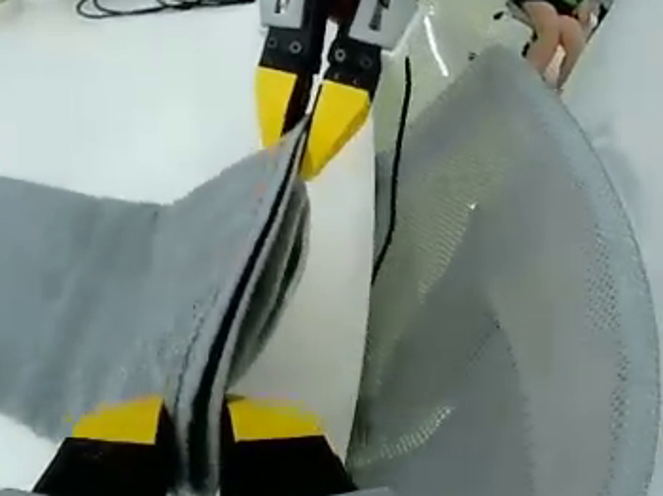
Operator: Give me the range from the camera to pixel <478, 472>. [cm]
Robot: Looks like 19.9 cm.
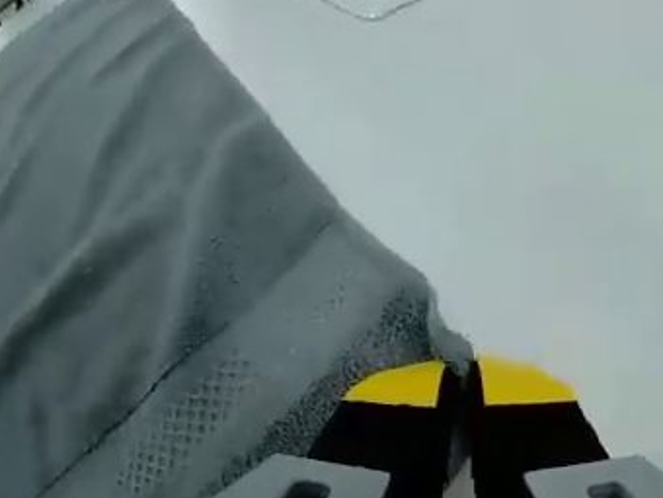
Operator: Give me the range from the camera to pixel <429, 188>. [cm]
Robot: Looks like 17.8 cm.
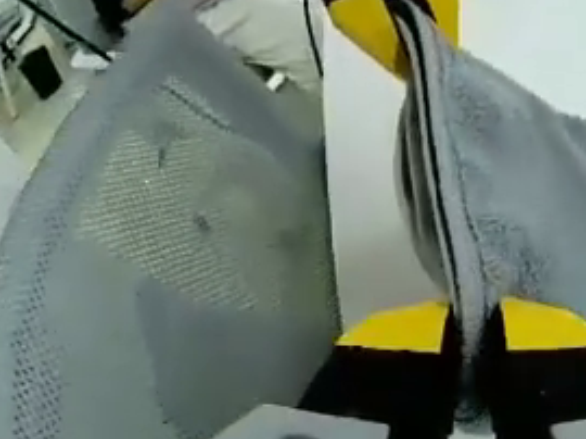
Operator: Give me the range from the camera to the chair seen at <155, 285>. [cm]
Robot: Looks like 25.8 cm.
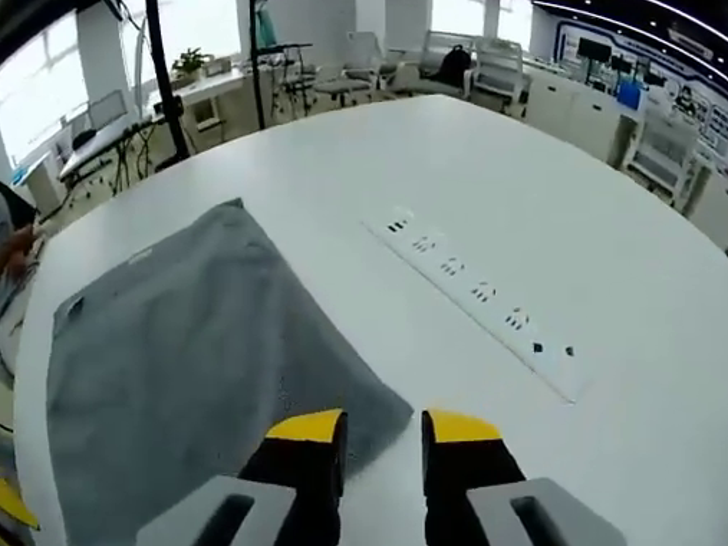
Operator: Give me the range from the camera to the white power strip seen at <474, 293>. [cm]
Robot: Looks like 27.4 cm.
